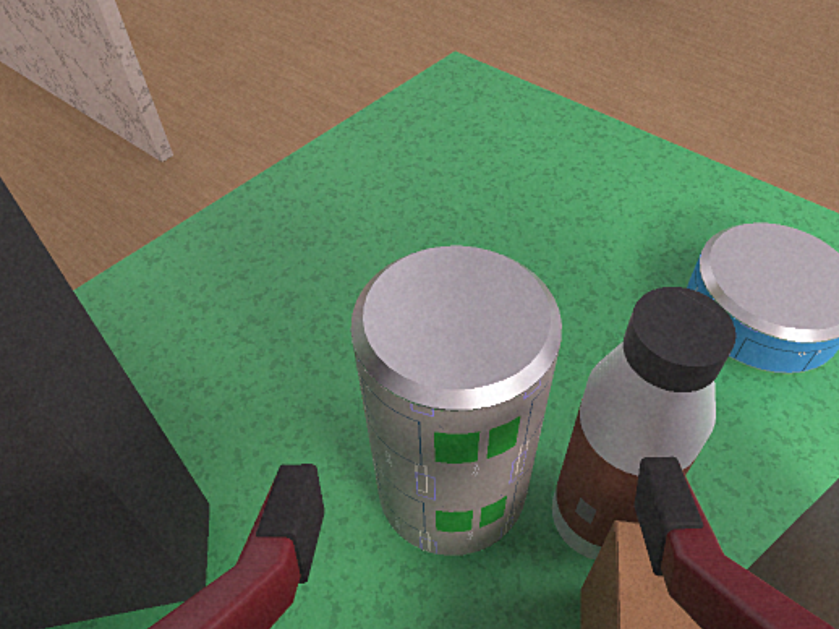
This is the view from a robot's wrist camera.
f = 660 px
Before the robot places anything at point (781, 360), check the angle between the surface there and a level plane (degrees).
~90°
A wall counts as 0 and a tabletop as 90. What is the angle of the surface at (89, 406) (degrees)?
~0°
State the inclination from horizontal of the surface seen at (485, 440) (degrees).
~90°
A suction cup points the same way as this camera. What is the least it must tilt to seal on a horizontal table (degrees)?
~40°
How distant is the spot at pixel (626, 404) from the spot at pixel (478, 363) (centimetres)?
~4.9cm
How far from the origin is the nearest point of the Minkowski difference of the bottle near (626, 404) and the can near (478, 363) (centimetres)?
~1.2cm
